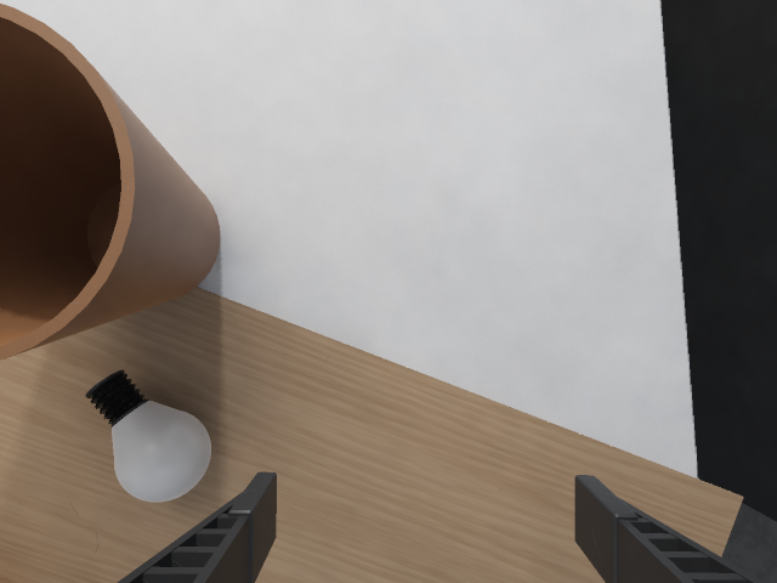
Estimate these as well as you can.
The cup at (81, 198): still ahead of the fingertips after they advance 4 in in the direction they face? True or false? False
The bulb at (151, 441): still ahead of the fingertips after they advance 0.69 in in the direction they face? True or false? True
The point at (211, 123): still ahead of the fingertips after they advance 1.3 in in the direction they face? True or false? True
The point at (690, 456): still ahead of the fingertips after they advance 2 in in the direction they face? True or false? True
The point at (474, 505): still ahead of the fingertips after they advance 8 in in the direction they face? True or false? False
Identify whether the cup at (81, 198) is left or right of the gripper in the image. Left
